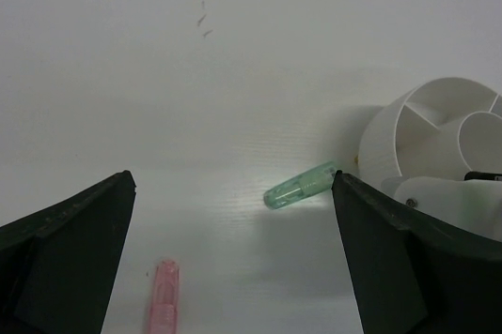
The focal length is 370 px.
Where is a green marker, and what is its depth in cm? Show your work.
Pixel: (300, 185)
Endpoints: (264, 202), (335, 172)
Apparent size = √((335 - 264)² + (202 - 172)²) = 77 px
Actual size ≈ 8.2 cm
Depth = focal length · actual size / apparent size = 370 · 8.2 / 77 = 39.4 cm
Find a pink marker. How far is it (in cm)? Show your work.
Pixel: (163, 323)
Endpoints: (148, 308), (176, 311)
Apparent size = √((176 - 148)² + (311 - 308)²) = 28 px
Actual size ≈ 2.5 cm
Depth = focal length · actual size / apparent size = 370 · 2.5 / 28 = 33.0 cm
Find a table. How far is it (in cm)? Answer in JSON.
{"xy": [133, 51], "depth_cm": 39.4}
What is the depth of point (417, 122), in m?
0.334
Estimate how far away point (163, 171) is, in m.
0.368
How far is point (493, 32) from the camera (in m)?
0.490
